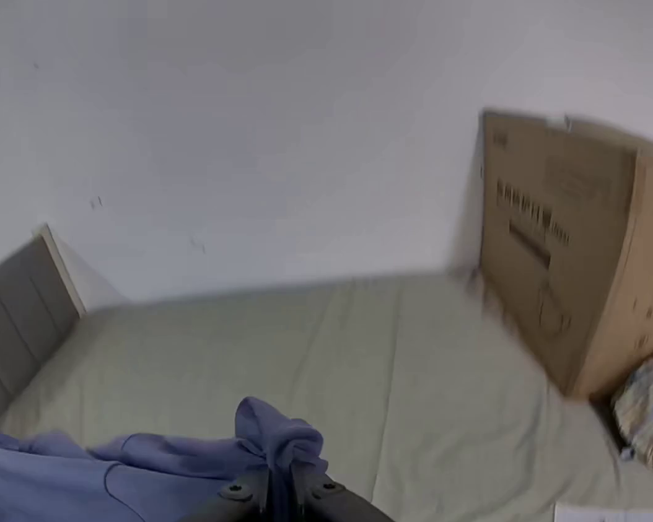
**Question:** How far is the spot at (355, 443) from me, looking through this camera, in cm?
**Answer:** About 60.3 cm.

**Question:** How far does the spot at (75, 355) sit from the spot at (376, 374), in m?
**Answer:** About 0.970 m.

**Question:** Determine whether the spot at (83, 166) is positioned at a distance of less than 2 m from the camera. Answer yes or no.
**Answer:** Yes.

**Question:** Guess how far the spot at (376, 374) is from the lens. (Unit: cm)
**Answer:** About 77.7 cm.

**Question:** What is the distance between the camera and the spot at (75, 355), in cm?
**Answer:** About 94.5 cm.

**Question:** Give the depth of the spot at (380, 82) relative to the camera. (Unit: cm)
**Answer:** About 90.4 cm.

